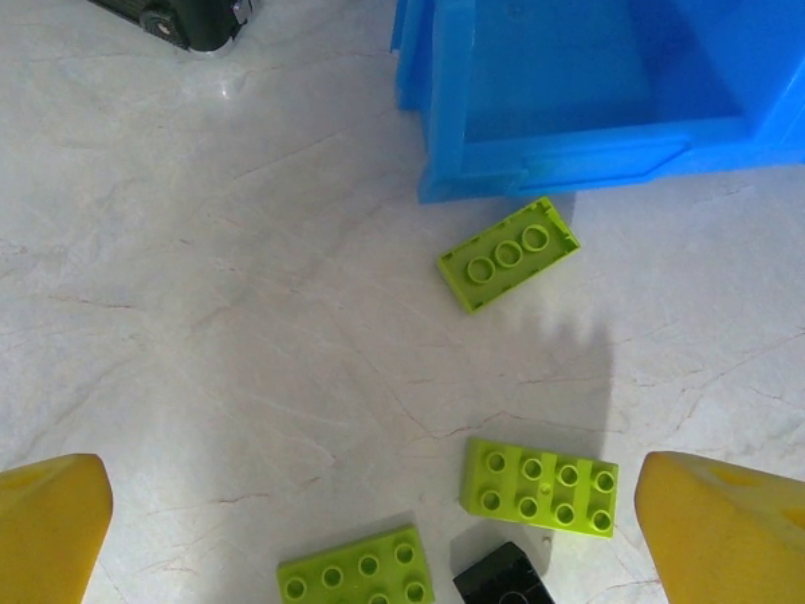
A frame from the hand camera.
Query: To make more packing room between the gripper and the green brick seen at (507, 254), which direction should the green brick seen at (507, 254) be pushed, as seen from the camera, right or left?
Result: right
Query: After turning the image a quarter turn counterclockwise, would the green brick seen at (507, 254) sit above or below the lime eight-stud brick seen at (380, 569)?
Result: above
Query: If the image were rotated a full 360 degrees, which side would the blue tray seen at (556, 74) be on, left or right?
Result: right
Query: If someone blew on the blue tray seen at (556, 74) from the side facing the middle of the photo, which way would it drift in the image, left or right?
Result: right
